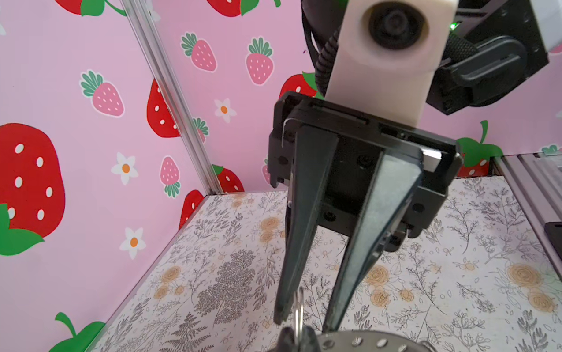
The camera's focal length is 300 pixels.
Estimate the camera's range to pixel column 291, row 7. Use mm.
about 594 millimetres
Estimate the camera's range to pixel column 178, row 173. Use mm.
about 798 millimetres
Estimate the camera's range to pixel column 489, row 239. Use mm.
about 461 millimetres
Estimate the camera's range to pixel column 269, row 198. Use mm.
about 746 millimetres
